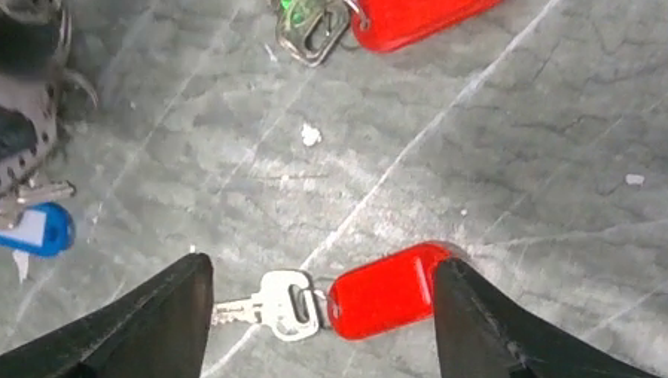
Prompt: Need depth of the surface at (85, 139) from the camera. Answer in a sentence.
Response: The photo places the surface at (85, 139) at a depth of 0.257 meters.

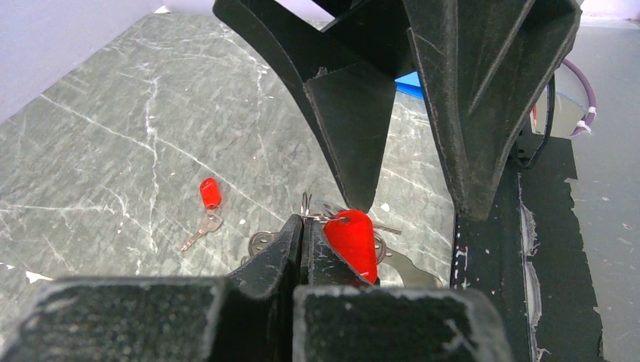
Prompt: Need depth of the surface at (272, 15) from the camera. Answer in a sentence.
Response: The photo places the surface at (272, 15) at a depth of 0.141 meters.

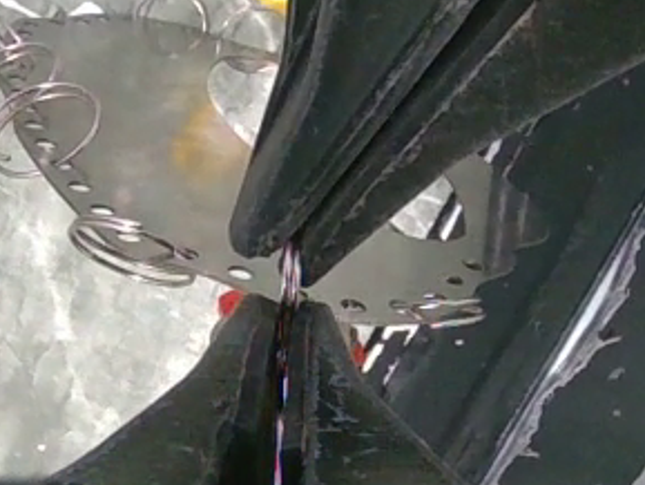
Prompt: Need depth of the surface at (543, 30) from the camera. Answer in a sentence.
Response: The photo places the surface at (543, 30) at a depth of 0.093 meters.

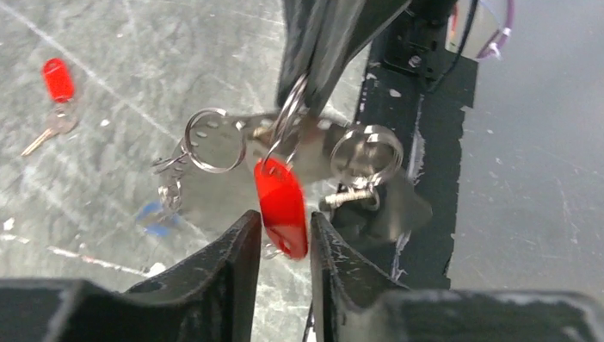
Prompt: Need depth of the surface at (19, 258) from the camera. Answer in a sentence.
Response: The photo places the surface at (19, 258) at a depth of 0.288 meters.

